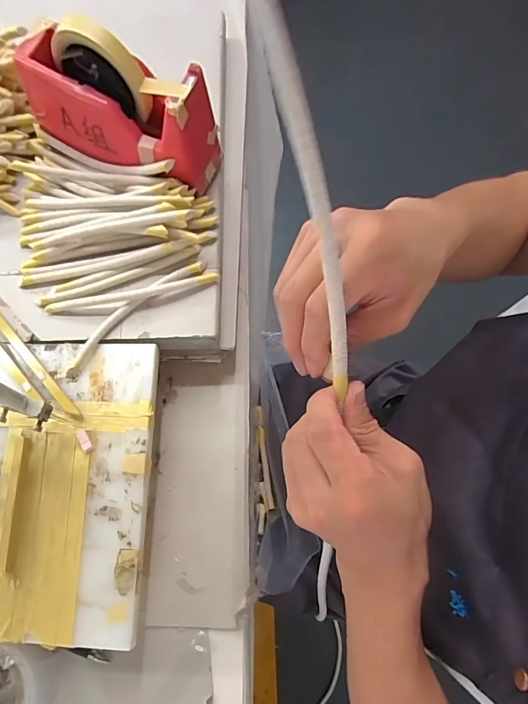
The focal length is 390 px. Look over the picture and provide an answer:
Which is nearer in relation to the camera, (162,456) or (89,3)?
(162,456)

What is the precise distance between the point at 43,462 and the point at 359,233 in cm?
34.1

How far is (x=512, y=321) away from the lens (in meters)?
0.33

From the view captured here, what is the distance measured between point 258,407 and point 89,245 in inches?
13.02

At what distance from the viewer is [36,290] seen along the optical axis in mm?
438

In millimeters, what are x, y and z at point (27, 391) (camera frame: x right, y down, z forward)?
(-243, 43, 374)

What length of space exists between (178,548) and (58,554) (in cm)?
12.1

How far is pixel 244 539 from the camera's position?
390mm

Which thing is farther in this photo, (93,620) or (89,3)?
(89,3)

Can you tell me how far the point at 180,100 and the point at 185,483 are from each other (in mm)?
368

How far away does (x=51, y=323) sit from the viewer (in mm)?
422

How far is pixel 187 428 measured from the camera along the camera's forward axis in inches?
17.24

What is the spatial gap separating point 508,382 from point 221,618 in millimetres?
331

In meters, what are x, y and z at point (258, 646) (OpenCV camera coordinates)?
(-0.017, 0.793, 0.904)

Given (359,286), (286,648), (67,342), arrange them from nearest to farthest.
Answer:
(359,286) < (67,342) < (286,648)

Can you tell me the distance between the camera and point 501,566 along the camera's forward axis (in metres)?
0.24

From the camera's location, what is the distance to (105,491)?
34.9cm

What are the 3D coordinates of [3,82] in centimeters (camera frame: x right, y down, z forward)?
(-30.2, -29.2, 49.4)

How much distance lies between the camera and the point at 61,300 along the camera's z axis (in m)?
0.42

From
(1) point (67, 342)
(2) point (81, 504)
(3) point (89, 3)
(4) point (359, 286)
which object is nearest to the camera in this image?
(4) point (359, 286)

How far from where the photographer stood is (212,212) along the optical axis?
0.48 meters

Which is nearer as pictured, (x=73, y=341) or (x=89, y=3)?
(x=73, y=341)

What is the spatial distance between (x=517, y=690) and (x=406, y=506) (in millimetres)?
121
